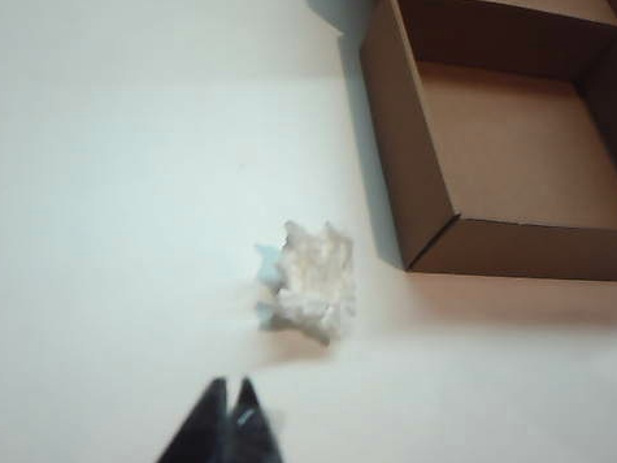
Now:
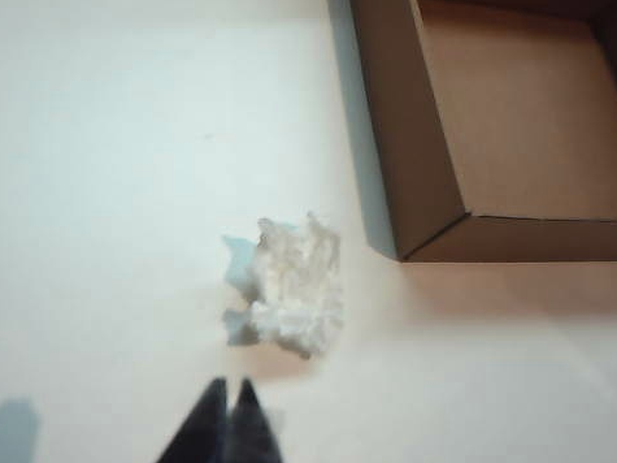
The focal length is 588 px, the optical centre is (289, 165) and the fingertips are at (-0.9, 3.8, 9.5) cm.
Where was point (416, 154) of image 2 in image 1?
[415, 175]
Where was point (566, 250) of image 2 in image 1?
[553, 262]
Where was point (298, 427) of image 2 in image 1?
[312, 408]
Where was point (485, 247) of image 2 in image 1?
[478, 256]
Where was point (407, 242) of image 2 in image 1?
[411, 253]
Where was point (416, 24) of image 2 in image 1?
[411, 72]
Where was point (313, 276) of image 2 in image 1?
[331, 274]
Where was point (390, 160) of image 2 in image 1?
[395, 186]
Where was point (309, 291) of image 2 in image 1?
[327, 285]
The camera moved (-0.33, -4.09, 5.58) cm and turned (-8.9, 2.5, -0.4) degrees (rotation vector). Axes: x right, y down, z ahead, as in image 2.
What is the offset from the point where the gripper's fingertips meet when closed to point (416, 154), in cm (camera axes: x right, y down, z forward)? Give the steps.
Match in image 1: (415, 175)
Lens distortion: small
Without the rotation = (415, 175) rotated by (8.9, -2.5, 0.4) degrees = (390, 84)
Parallax in y = 84 - 154 = -70 px
Pixels from centre = 84 - 165 = -81 px
Depth = (focal length * move down - pixels from centre * move ahead) / parallax = (588 * (-4.09) - (-81) * 5.58) / (-70) = (-2404.92 - (-451.98)) / (-70) = -1952.94 / (-70) = 27.9 cm
Right of the camera = (x - centre x) * depth / focal length = (416 - 289) * 27.9 / 588 = 6.0 cm
Down from the camera = (y - centre y) * depth / focal length = (154 - 165) * 27.9 / 588 = -0.5 cm
From the fingertips = (right, down, depth) - fingertips = (6.0, -0.5, 27.9) - (-0.9, 3.8, 9.5) = (6.9, -4.3, 18.4) cm
Would closing now pinch that exact spot? no
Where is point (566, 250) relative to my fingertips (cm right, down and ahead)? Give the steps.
Match in image 1: (553, 262)
Lens distortion: small
Without the rotation = (553, 262) rotated by (8.9, -2.5, 0.4) degrees = (519, 171)
Parallax in y = 171 - 250 = -79 px
Pixels from centre = 171 - 165 = 6 px
Depth = (focal length * move down - pixels from centre * move ahead) / parallax = (588 * (-4.09) - 6 * 5.58) / (-79) = (-2404.92 - 33.48) / (-79) = -2438.4 / (-79) = 30.9 cm
Right of the camera = (x - centre x) * depth / focal length = (566 - 289) * 30.9 / 588 = 14.6 cm
Down from the camera = (y - centre y) * depth / focal length = (250 - 165) * 30.9 / 588 = 4.5 cm
From the fingertips = (right, down, depth) - fingertips = (14.6, 4.5, 30.9) - (-0.9, 3.8, 9.5) = (15.5, 0.7, 21.4) cm
Would closing now pinch that exact spot? no
